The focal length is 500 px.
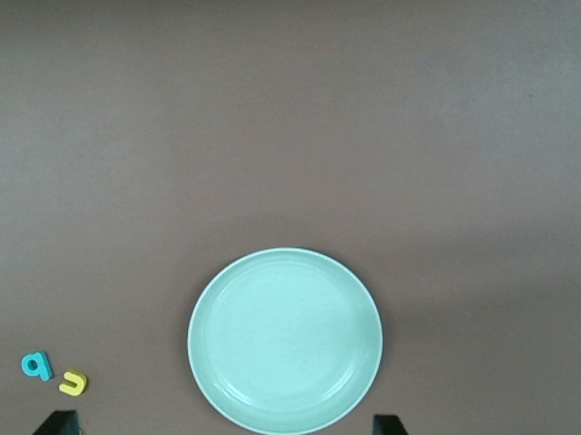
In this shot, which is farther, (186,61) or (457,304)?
(457,304)

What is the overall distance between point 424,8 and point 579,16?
0.158 m

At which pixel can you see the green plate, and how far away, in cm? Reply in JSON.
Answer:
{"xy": [284, 339], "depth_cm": 52.4}

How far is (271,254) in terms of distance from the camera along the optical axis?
0.501 metres

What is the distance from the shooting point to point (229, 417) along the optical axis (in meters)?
0.504

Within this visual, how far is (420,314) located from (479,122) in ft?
0.684

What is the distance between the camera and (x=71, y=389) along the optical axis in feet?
1.670

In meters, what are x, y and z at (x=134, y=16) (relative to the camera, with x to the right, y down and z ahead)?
(-0.156, -0.201, 0.498)

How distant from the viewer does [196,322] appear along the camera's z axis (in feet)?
1.638

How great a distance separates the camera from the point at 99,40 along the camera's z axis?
0.497 metres

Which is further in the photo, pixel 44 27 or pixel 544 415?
pixel 544 415

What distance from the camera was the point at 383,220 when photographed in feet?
1.725

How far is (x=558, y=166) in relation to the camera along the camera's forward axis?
1.755 feet

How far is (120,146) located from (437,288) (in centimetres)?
36.2

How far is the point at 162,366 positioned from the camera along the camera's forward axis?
1.706ft

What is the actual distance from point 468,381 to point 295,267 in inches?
8.98

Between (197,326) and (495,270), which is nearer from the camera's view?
(197,326)

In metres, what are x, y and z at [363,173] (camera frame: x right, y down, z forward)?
(0.075, -0.045, 0.522)
